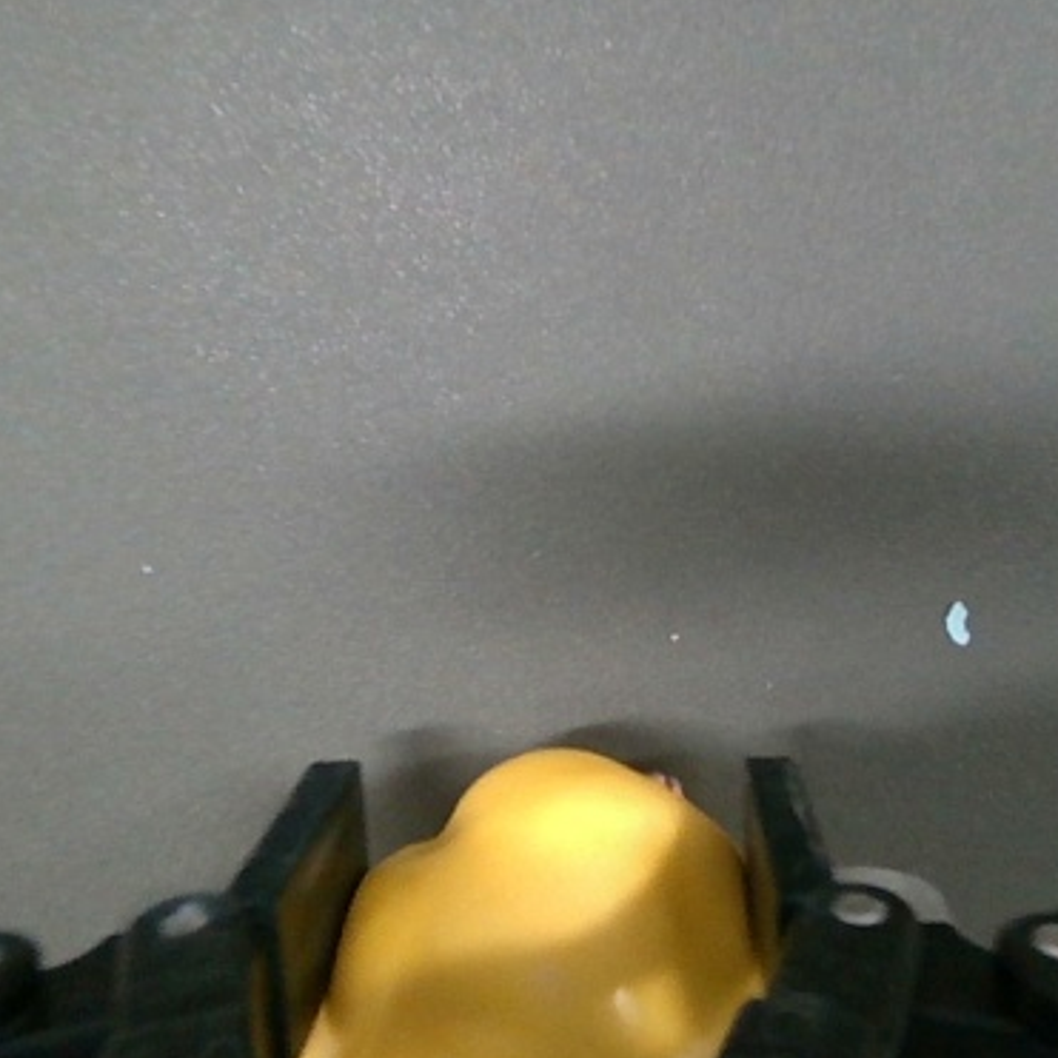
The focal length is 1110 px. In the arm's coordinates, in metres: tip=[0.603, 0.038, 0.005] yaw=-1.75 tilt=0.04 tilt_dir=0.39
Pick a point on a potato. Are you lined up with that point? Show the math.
Potato: pixel (534, 931)
Going straight down, the gripper lands at: (555, 863)
Gap right in the image ≈ 0.000 m
Gap up in the image ≈ 0.006 m (measured parallel to the ground, though from here the point appears below the landing spot)
Image right, in the arm's axes = (cos(yaw), sin(yaw)) = (cos(-1.75), sin(-1.75)) = (-0.178, -0.984)
Image up, in the arm's axes = (-sin(yaw), cos(yaw)) = (0.984, -0.178)
Move = gap right × image right + gap up × image up = 0.000 × (-0.178, -0.984) + 0.006 × (0.984, -0.178) = (0.006, -0.001) m
New position = tip + move = (0.603, 0.038) + (0.006, -0.001) = (0.609, 0.037) m
Distance to move = √(0.006² + (-0.001)²) = 0.006 m
Lined up (within 0.02 m)? 0.006 < 0.02, so yes
